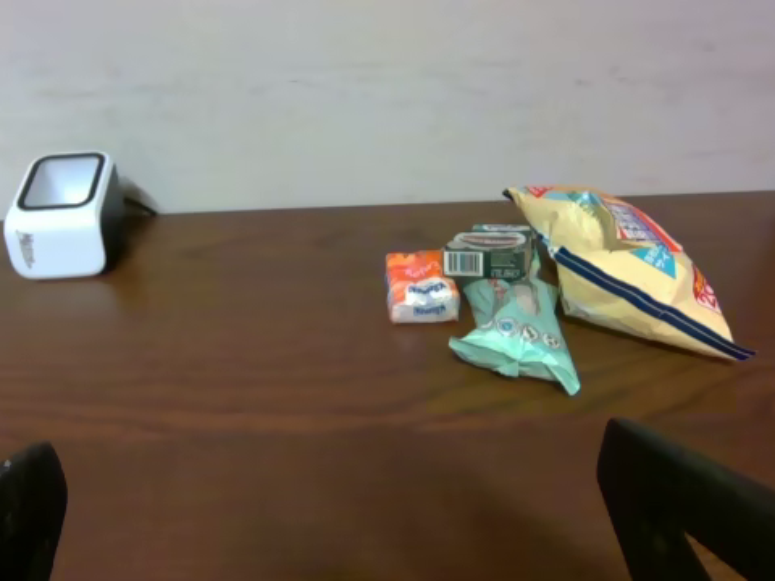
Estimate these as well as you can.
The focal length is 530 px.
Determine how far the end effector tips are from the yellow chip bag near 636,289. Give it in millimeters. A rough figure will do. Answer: 332 mm
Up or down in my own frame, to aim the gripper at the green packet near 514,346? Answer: down
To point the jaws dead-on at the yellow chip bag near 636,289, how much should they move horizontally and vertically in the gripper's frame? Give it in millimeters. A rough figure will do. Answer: 211 mm to the right and 74 mm down
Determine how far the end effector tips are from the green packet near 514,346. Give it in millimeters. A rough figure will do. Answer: 274 mm
